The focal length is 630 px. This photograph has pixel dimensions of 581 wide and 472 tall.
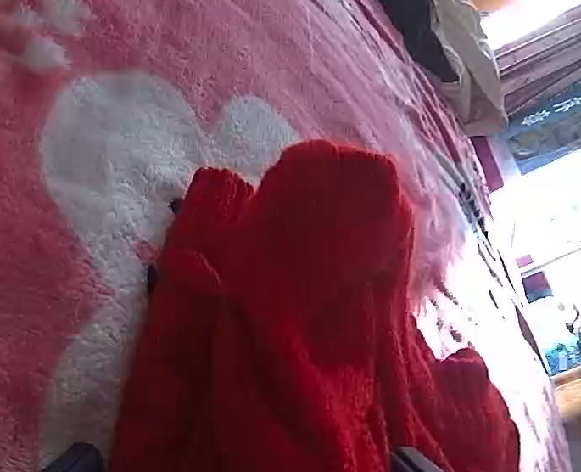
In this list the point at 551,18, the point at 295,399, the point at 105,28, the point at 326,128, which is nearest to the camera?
the point at 295,399

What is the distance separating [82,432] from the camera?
13.5 centimetres

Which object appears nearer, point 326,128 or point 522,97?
point 326,128

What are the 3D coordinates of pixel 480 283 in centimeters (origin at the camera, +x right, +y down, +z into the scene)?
(18.8, 4.3, 60.6)

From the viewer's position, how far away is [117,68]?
214mm

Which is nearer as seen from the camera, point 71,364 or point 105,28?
point 71,364

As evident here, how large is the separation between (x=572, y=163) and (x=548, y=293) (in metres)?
0.51

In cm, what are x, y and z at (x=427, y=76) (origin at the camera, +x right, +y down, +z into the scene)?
(24.0, -28.0, 106.3)

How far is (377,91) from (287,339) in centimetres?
47.3

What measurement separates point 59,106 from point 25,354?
82mm

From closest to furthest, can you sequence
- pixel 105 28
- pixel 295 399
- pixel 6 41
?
pixel 295 399 < pixel 6 41 < pixel 105 28

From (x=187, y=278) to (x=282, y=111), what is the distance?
18.3cm

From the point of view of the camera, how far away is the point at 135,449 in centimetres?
13.2

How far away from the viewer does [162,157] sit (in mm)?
218

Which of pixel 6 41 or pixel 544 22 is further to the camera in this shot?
pixel 544 22

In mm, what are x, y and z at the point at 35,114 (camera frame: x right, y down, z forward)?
(-72, -36, 169)

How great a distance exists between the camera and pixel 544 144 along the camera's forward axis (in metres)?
2.16

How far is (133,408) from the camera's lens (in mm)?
140

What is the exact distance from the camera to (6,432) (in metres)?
0.12

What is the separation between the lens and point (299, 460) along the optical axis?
0.429ft

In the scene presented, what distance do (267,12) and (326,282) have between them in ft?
0.89

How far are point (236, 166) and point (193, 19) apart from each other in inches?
3.16

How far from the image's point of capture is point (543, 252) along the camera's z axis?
1899 millimetres
